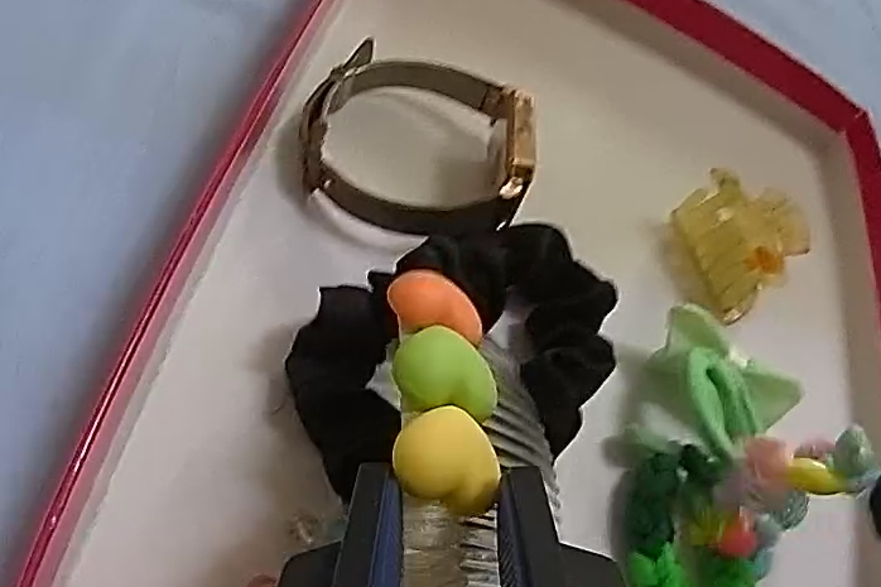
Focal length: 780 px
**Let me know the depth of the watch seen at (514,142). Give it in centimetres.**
19.6 cm

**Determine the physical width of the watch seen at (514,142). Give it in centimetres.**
6.1 cm

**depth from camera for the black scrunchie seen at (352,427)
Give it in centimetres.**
15.1 cm

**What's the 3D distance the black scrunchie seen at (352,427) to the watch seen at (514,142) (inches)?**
3.4 in

